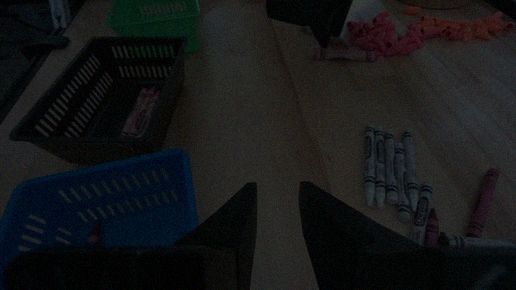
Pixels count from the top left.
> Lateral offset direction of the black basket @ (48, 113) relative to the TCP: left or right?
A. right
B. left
B. left
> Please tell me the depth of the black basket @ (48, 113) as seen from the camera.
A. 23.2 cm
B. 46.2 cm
A. 23.2 cm
